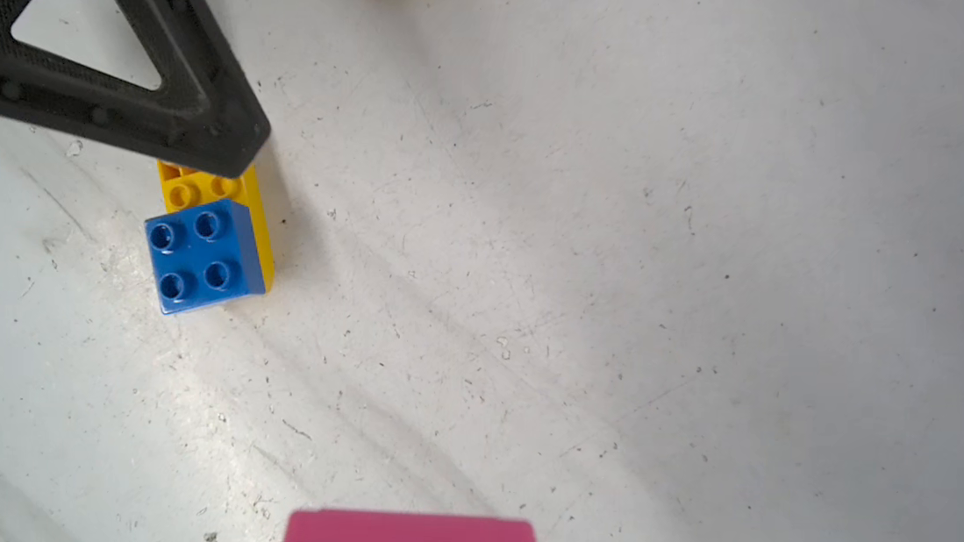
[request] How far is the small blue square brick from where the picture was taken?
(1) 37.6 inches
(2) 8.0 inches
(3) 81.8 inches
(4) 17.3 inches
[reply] 2
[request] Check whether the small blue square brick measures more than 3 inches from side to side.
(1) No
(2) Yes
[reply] 1
